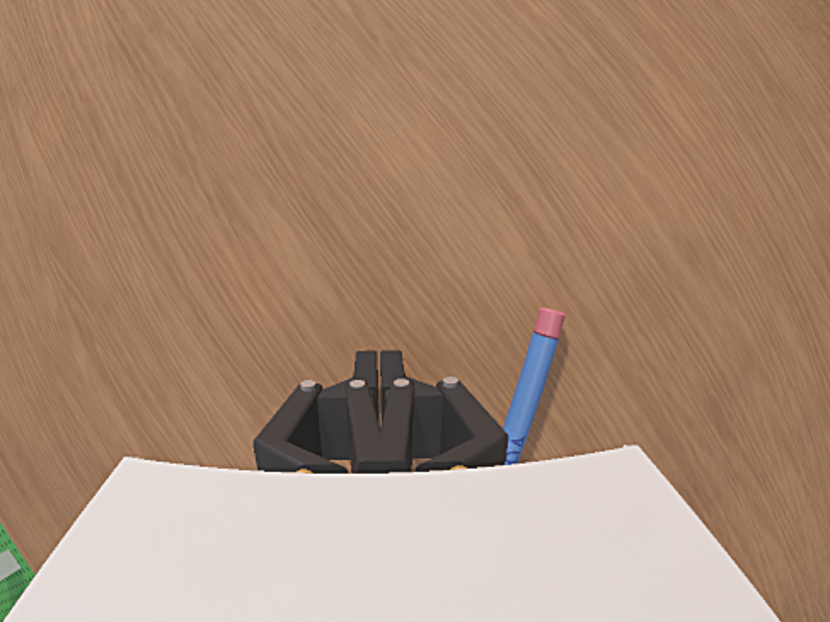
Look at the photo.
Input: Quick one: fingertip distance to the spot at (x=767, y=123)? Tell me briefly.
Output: Close to 8.2 in.
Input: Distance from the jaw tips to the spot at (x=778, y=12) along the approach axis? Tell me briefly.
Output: Approximately 0.7 in.
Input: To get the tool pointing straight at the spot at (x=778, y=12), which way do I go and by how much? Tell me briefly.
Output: That's 8.2 in right and 6.7 in up.
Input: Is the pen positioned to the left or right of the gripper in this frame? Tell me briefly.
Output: Easy: right.
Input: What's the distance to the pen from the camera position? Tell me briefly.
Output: That's 6.1 in.
